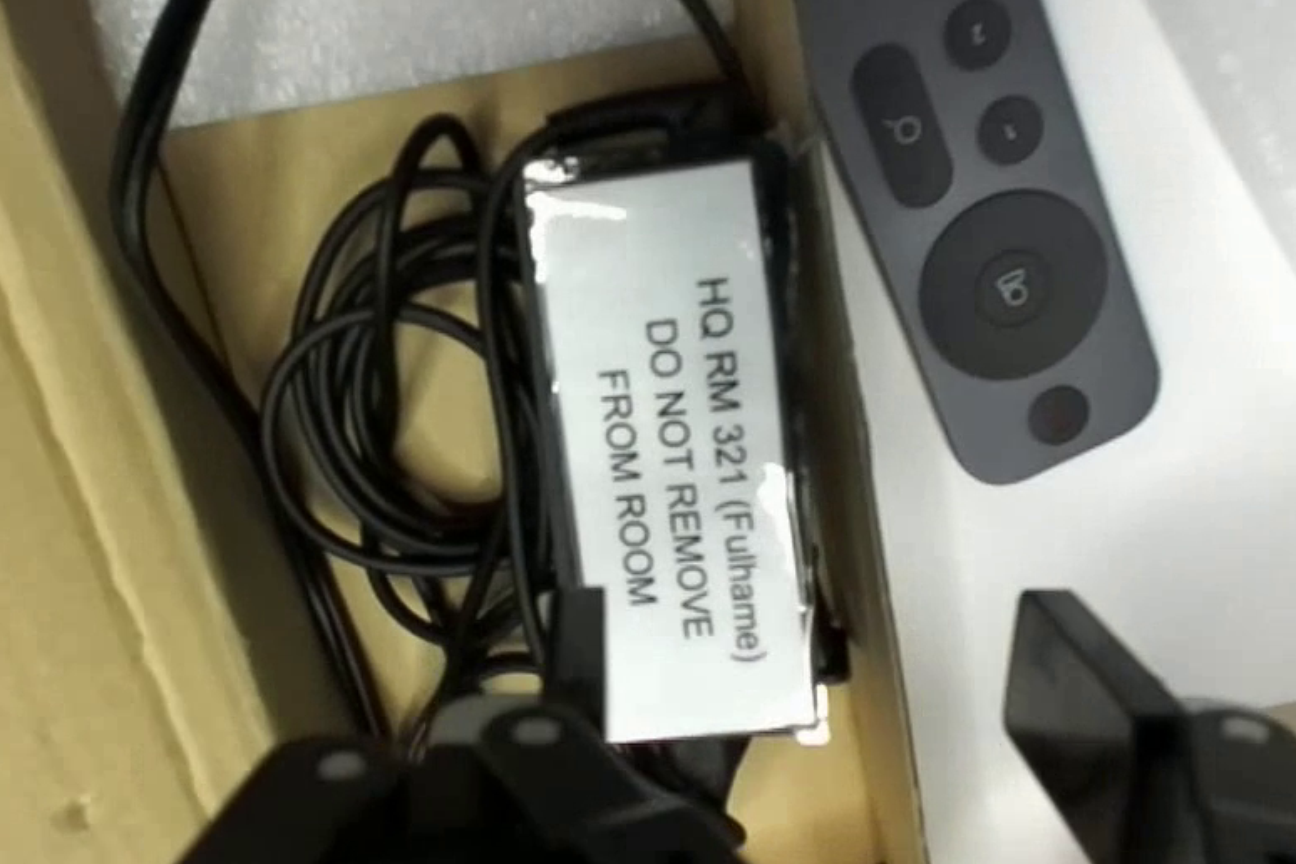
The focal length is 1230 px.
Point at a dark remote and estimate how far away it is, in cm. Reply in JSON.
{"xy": [941, 91], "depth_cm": 23.7}
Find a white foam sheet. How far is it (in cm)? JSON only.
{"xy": [375, 2], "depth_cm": 22.7}
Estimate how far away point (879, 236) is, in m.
0.24
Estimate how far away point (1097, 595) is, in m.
0.28
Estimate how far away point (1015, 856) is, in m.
0.31
